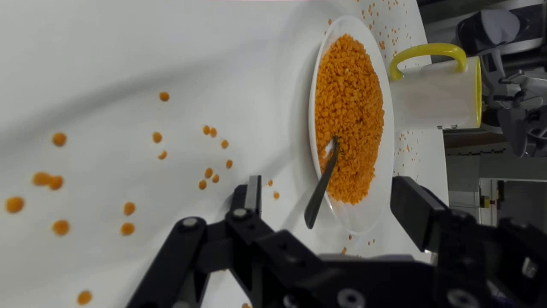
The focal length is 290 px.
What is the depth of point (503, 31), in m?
1.324
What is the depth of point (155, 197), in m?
0.120
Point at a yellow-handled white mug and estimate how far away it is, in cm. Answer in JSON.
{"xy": [436, 89], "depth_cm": 32.6}
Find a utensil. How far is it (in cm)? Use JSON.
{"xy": [316, 203], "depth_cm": 17.7}
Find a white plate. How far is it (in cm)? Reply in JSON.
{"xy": [357, 216], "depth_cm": 26.5}
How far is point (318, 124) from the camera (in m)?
0.219
